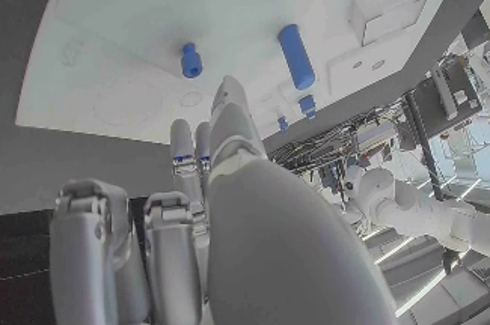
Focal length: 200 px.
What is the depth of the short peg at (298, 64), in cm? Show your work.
Physical size: about 4.4 cm
Edges: (285, 25), (307, 88)
Size in the image = sqrt((307 - 285)^2 + (88 - 25)^2) = 67 px
Depth = focal length * physical size / size in the image = 200 * 4.4 / 67 = 13.1 cm
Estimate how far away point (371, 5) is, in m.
0.13
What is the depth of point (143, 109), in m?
0.18
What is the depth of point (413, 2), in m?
0.13
